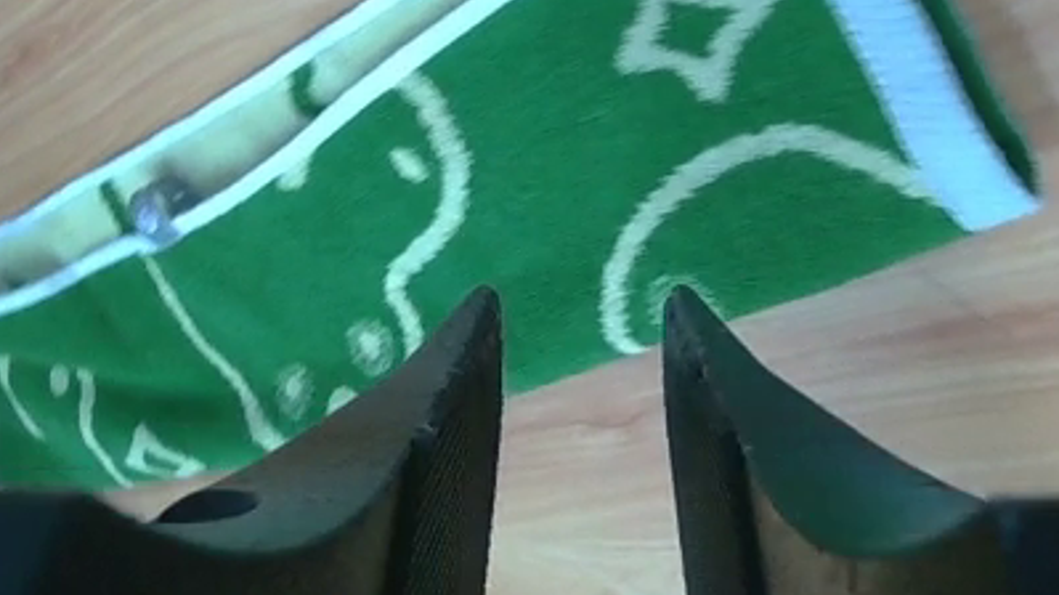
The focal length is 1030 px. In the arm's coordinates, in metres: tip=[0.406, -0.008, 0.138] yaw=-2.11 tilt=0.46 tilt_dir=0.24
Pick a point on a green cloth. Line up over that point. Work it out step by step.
Green cloth: pixel (717, 86)
Going straight down, the gripper lands at: (746, 22)
Gap right in the image: about -0.007 m
Gap up in the image: about -0.018 m
Image right, in the arm's axes = (cos(yaw), sin(yaw)) = (cos(-2.11), sin(-2.11)) = (-0.513, -0.858)
Image up, in the arm's axes = (-sin(yaw), cos(yaw)) = (0.858, -0.513)
Move = gap right * image right + gap up * image up = -0.007 * (-0.513, -0.858) + (-0.018) * (0.858, -0.513) = (-0.012, 0.015) m
New position = tip + move = (0.406, -0.008) + (-0.012, 0.015) = (0.394, 0.007) m
Distance to move = sqrt((-0.012)^2 + 0.015^2) = 0.019 m
Lined up to begin with (within 0.02 m)? 0.019 < 0.02, so yes
